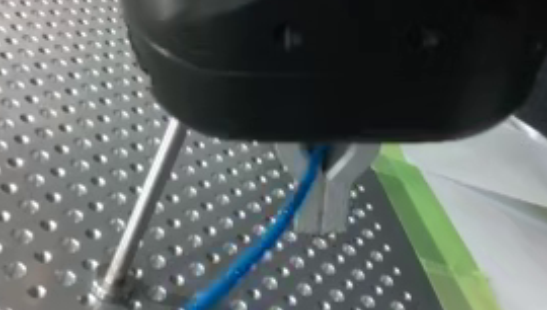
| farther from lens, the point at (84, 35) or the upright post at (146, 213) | point at (84, 35) |
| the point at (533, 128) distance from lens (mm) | 825 |
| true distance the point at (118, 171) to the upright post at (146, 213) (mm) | 99 |
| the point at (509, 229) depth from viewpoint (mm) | 486 |
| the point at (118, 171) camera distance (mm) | 336 |
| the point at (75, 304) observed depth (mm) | 253 |
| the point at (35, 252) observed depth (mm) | 267 |
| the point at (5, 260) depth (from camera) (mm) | 256 |
